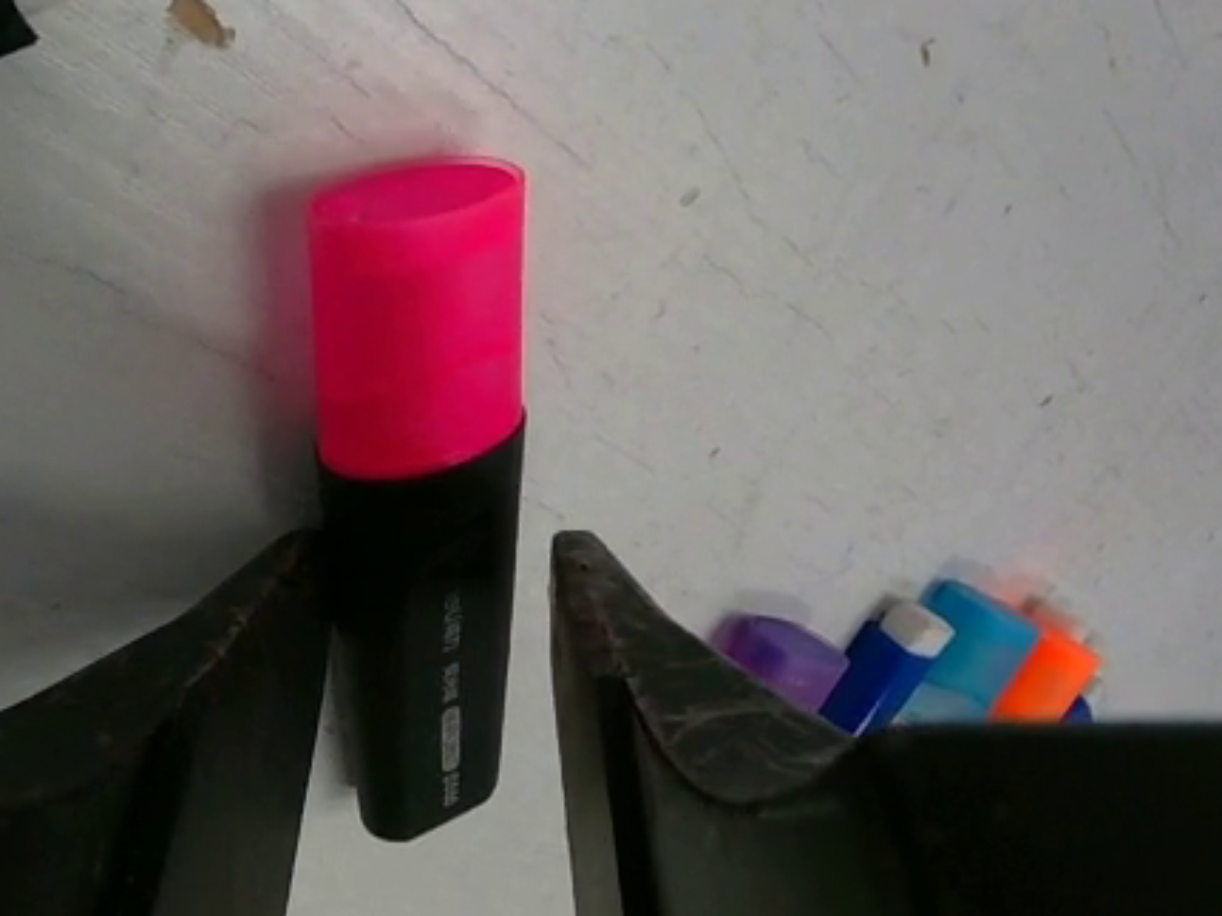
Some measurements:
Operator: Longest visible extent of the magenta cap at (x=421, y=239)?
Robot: 3.5 centimetres.
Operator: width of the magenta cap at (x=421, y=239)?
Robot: 2.3 centimetres.
